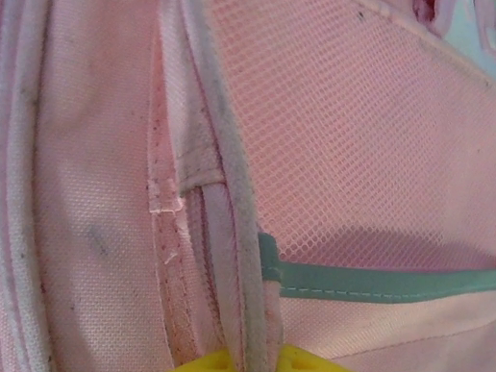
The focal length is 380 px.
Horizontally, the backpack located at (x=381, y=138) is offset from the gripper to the right.
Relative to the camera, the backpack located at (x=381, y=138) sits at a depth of 5 in.
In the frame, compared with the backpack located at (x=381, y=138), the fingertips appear lower.
